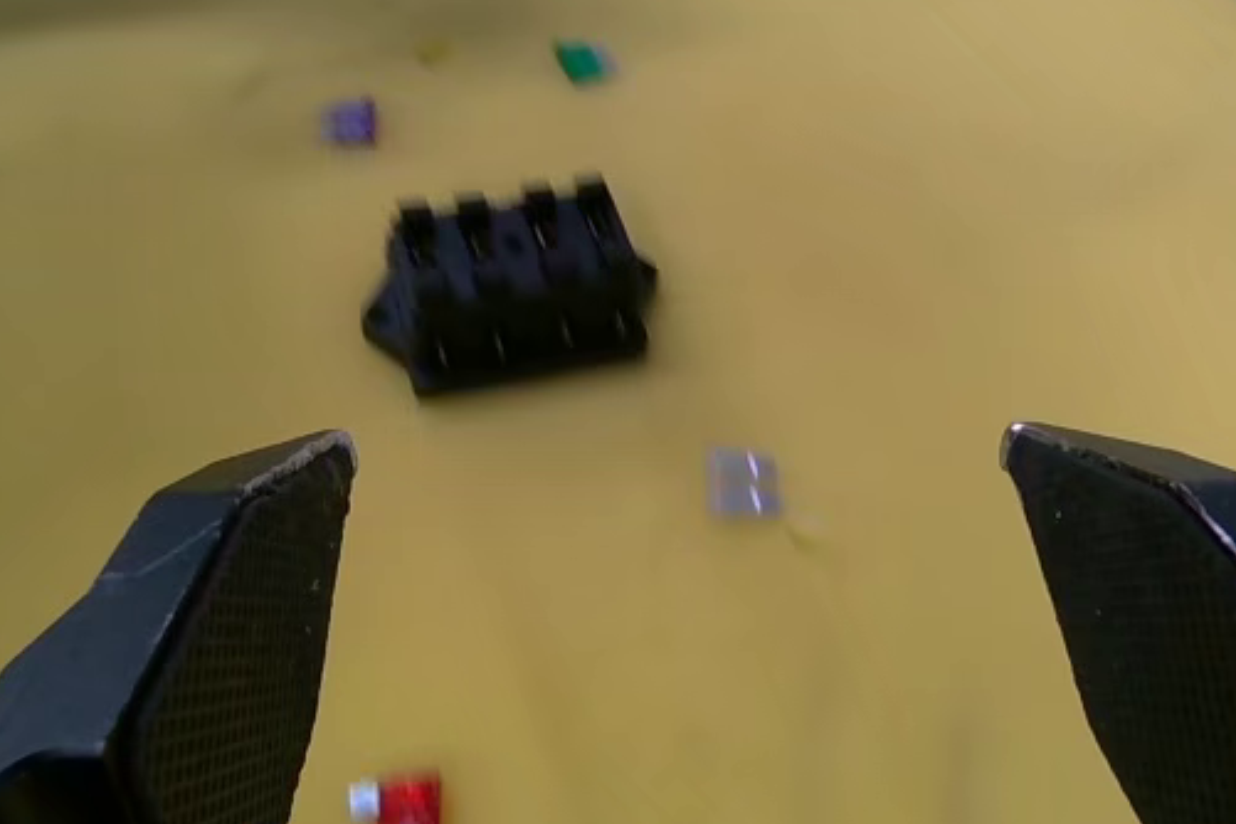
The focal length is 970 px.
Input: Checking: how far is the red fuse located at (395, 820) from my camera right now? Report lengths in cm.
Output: Around 18.9 cm.
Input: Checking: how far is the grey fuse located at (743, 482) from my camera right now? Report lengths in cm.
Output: Around 23.3 cm.
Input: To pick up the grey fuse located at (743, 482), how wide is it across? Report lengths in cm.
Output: The grey fuse located at (743, 482): about 1.6 cm.
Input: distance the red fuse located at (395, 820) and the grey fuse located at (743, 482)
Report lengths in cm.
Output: Close to 10.7 cm.
